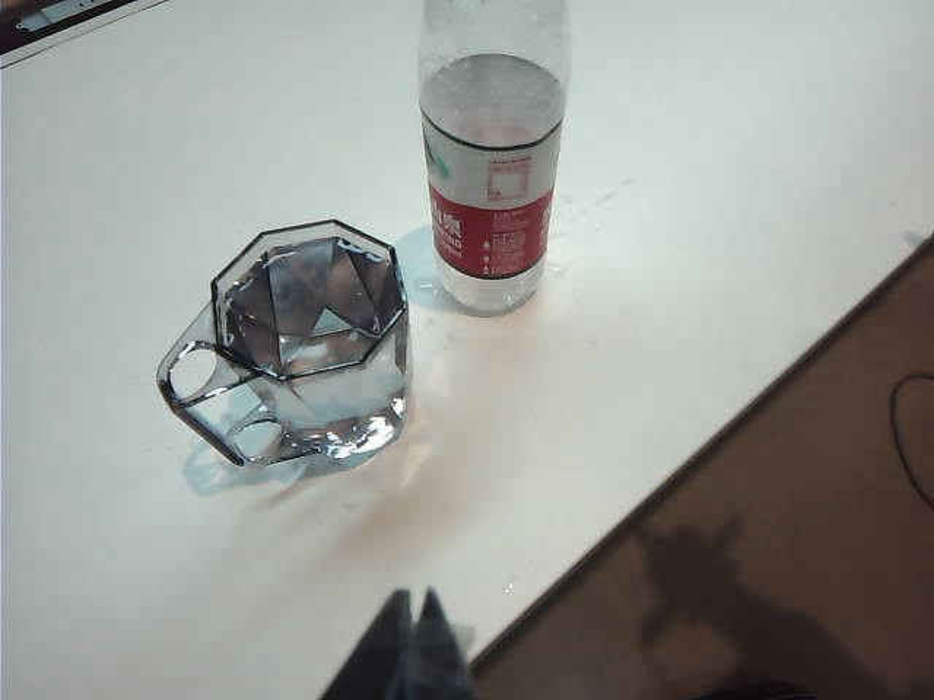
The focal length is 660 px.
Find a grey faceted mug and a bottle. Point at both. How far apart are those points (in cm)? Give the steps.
Grey faceted mug: at (336, 371), depth: about 26.1 cm
Bottle: at (493, 57), depth: about 26.1 cm
Offset in the image plane: about 13.8 cm
Depth offset = 26.1 - 26.1 = 0.0 cm
Straight-line distance = sqrt(offset in the image plane^2 + depth offset^2) = sqrt(13.8^2 + 0.0^2) = 13.8 cm
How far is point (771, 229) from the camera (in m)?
0.429
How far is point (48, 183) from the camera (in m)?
0.447
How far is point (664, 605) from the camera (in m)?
0.911
